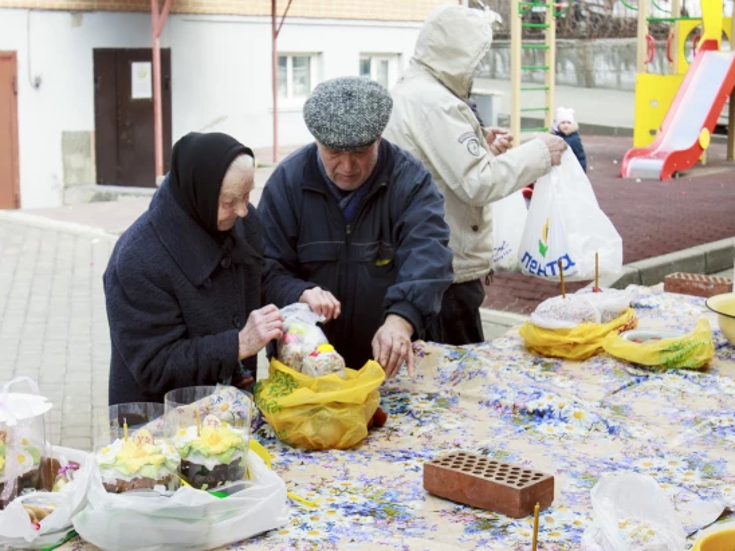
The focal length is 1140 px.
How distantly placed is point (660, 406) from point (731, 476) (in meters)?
0.59

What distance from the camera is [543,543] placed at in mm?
2607

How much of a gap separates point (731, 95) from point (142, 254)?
15.2 meters

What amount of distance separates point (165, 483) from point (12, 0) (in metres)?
13.3

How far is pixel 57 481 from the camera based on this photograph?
2.69 m

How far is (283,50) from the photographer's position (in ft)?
57.9

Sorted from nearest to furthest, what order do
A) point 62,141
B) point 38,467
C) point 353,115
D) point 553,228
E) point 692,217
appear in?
point 38,467 < point 353,115 < point 553,228 < point 692,217 < point 62,141

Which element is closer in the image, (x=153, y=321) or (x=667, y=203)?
(x=153, y=321)

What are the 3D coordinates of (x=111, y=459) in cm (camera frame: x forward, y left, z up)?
(250, 56, -40)

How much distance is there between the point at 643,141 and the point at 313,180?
13.3 meters

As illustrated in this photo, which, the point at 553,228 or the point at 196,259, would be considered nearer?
the point at 196,259

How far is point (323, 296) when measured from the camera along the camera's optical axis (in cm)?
348

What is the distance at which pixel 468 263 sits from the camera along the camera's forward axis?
4423 mm

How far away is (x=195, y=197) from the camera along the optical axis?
10.0 ft

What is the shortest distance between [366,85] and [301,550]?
5.08 feet

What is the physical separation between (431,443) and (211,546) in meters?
0.91

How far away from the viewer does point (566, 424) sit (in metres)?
3.41

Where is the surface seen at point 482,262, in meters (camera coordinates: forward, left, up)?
(4.48, -0.45, 0.05)

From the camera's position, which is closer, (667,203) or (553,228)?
(553,228)

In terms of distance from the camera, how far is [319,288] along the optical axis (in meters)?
3.54

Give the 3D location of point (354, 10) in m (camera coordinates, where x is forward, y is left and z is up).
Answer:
(18.41, 0.21, 4.28)

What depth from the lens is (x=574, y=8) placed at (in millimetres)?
27457

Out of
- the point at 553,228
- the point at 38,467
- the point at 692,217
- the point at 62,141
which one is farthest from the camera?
the point at 62,141
